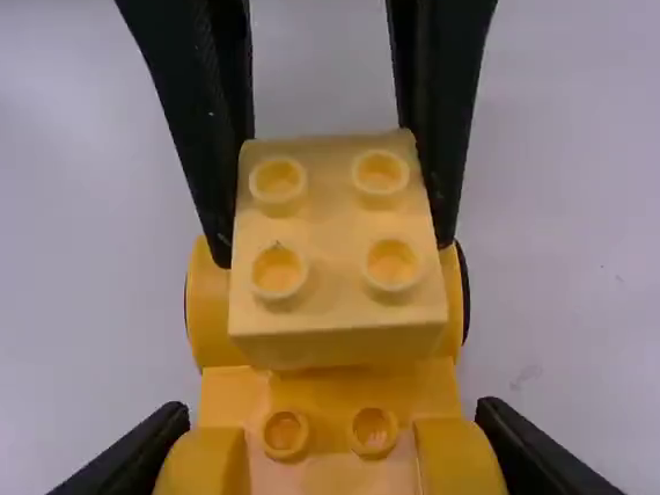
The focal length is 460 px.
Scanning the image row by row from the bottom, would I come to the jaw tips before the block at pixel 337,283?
yes
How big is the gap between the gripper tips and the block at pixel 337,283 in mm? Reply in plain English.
roughly 41 mm
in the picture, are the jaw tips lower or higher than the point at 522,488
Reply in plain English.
In the picture, the jaw tips appear higher than the point at 522,488.
